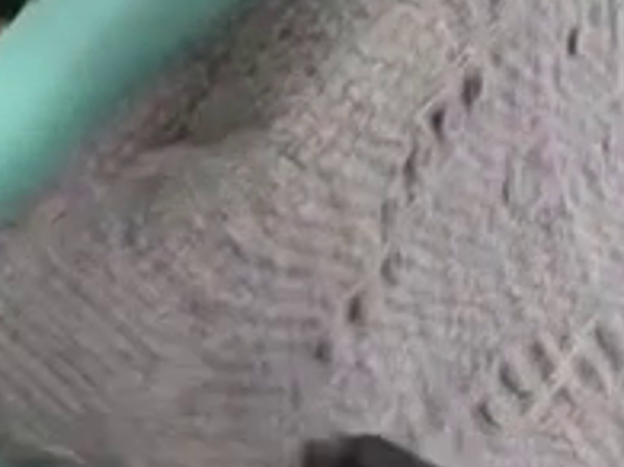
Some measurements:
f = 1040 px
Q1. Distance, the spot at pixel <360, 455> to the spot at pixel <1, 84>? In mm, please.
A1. 59 mm

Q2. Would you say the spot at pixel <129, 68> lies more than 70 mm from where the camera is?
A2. Yes

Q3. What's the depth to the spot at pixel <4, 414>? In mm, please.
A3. 97 mm

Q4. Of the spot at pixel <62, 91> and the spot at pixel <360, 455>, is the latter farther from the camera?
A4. No

